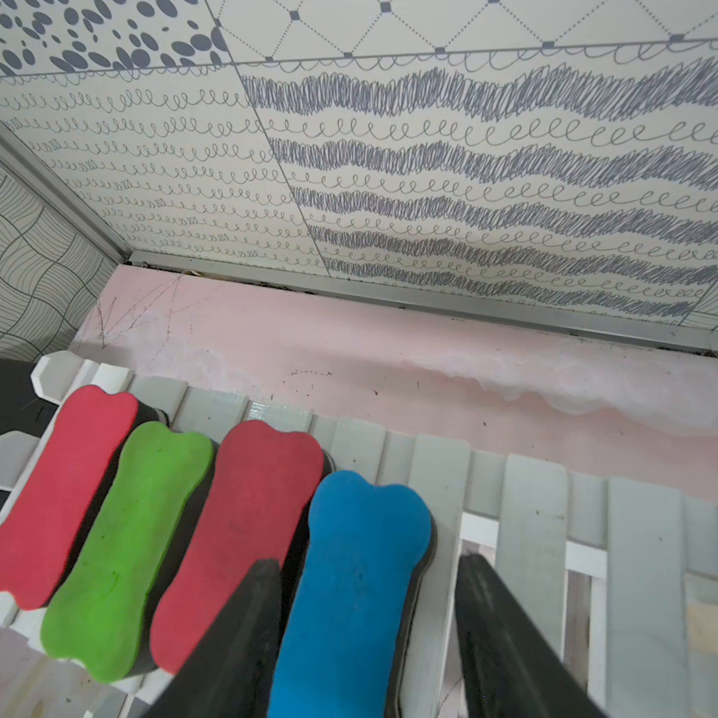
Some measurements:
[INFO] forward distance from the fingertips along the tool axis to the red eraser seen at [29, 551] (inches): 1.3
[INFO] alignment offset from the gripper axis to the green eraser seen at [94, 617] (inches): left by 3.3, down by 1.5
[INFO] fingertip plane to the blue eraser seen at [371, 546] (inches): 0.8
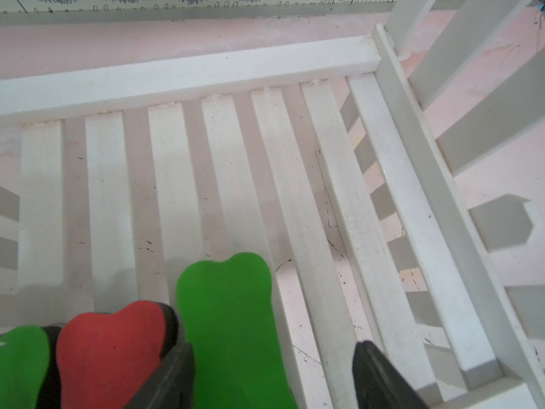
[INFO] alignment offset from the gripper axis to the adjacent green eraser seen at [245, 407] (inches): left by 0.4, down by 0.5
